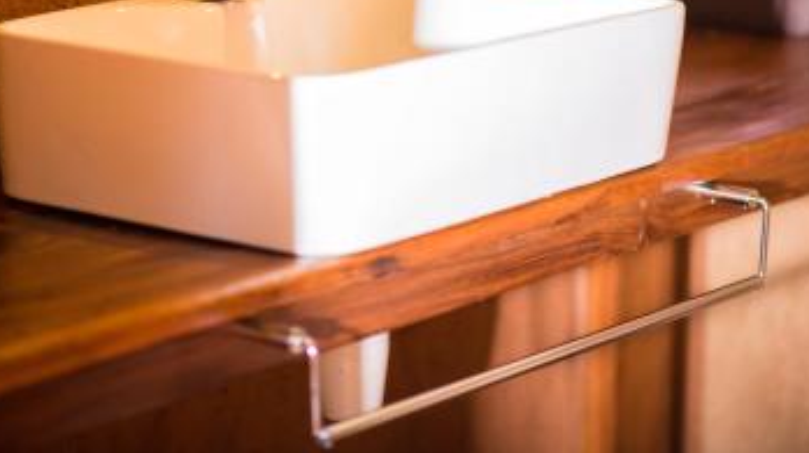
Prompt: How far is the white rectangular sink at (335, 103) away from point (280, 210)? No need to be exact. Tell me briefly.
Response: Close to 0.1 metres.

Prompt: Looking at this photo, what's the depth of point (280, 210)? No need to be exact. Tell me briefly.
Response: The depth is 2.1 metres.

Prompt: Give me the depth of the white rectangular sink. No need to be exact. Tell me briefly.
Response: It's about 2.0 metres away.

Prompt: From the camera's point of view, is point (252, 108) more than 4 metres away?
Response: no

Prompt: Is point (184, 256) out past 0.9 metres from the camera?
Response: yes

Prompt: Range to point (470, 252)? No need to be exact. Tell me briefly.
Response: Around 2.2 metres.

